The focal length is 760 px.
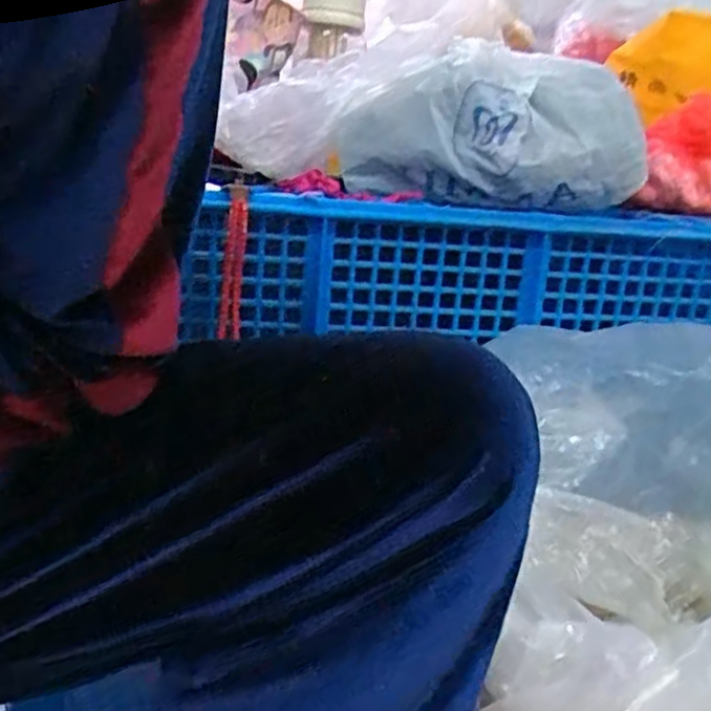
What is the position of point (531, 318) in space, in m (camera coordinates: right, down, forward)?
(0.133, -0.028, 0.576)

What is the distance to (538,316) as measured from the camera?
58.0cm

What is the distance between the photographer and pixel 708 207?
61.9 cm

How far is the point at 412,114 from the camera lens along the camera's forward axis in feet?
1.897

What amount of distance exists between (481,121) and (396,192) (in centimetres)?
8.4

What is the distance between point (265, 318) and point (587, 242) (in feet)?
0.780

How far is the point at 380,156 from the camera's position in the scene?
595 mm

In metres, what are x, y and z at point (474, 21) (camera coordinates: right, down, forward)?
(0.180, -0.504, 1.146)

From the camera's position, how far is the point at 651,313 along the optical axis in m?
0.573

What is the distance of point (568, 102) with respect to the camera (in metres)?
0.564

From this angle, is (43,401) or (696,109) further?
(696,109)

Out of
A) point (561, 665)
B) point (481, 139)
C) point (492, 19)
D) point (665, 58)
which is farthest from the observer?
point (492, 19)

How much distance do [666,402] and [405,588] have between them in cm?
28.3

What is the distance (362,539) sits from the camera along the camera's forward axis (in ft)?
1.165

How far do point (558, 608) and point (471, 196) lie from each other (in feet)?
0.988

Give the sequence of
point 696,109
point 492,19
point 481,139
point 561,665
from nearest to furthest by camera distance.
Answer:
point 561,665 → point 481,139 → point 696,109 → point 492,19

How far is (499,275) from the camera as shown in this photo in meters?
0.567

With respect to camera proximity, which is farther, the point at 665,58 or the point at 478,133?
the point at 665,58

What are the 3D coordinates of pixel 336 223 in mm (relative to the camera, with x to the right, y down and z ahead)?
(-14, -95, 546)

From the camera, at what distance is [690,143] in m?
0.605

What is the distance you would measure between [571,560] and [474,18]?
3.006ft

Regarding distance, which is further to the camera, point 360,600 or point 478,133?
point 478,133

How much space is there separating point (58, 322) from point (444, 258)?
0.341 meters
